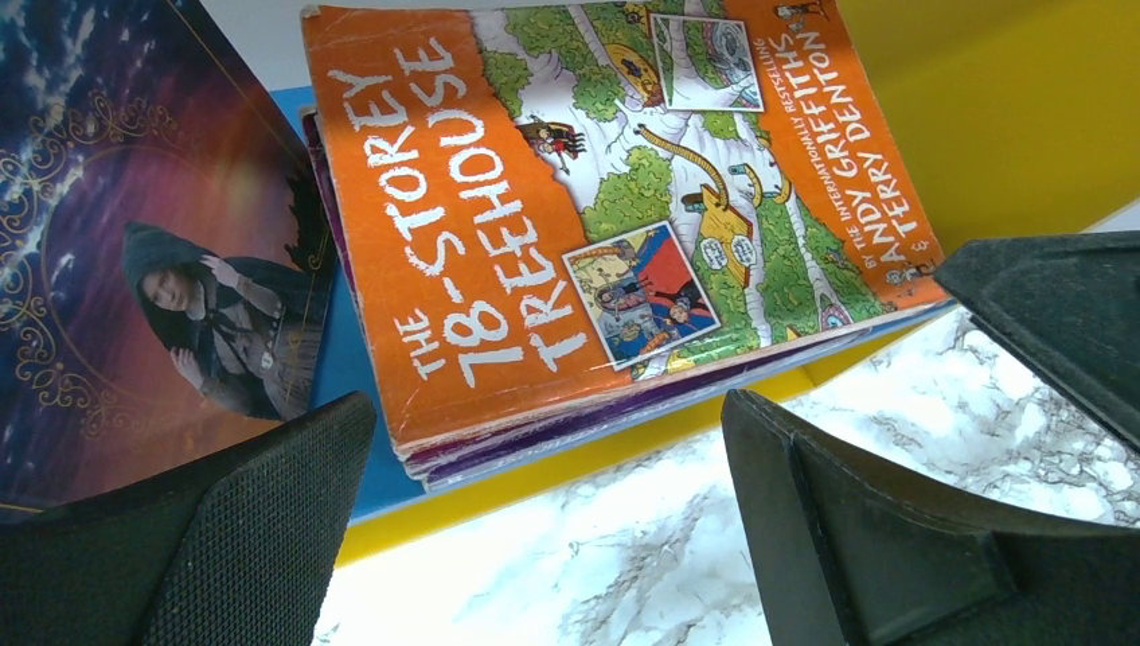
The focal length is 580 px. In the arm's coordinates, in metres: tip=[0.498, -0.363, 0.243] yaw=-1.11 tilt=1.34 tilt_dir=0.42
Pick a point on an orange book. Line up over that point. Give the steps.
Orange book: at (627, 201)
Spot straight below the gripper: (535, 427)
Error right in the image ≈ 0.024 m
Error up in the image ≈ 0.068 m
Image right, in the arm's axes = (cos(yaw), sin(yaw)) = (cos(-1.11), sin(-1.11)) = (0.445, -0.896)
Image up, in the arm's axes = (-sin(yaw), cos(yaw)) = (0.896, 0.445)
Move = error right * image right + error up * image up = 0.024 * (0.445, -0.896) + 0.068 * (0.896, 0.445) = (0.072, 0.009) m
Goal = tip + move = (0.498, -0.363) + (0.072, 0.009) = (0.570, -0.354) m
Distance to move = sqrt(0.072^2 + 0.009^2) = 0.073 m
Already lined up (within 0.02 m)? 0.073 >= 0.02, so no
